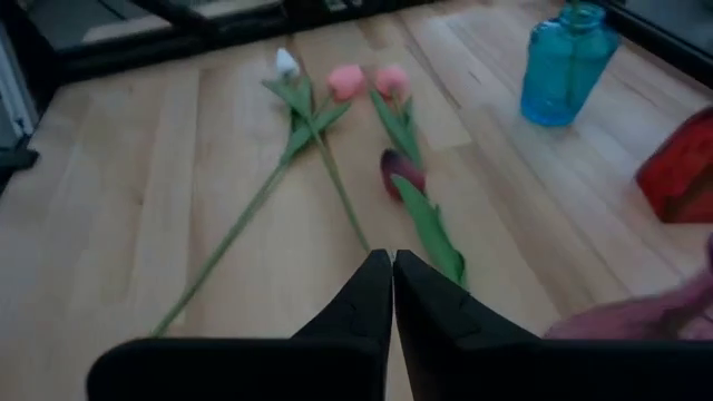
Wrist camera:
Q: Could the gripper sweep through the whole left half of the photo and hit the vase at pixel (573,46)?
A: No
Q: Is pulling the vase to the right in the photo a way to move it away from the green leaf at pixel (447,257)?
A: Yes
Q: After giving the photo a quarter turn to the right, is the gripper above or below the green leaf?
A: Above
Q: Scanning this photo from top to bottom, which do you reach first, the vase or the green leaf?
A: The vase
